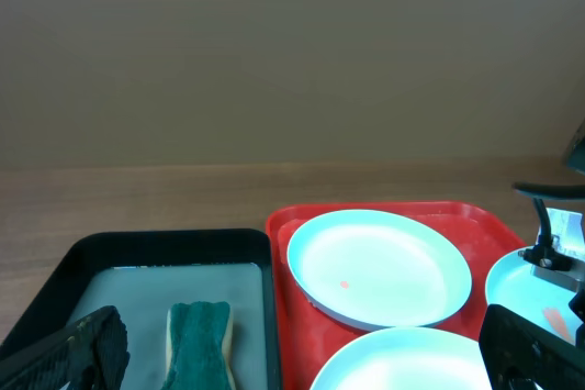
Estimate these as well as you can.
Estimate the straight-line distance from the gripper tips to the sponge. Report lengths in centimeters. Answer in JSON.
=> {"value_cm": 20.4}
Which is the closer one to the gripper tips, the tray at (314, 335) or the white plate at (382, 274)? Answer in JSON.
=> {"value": "tray"}
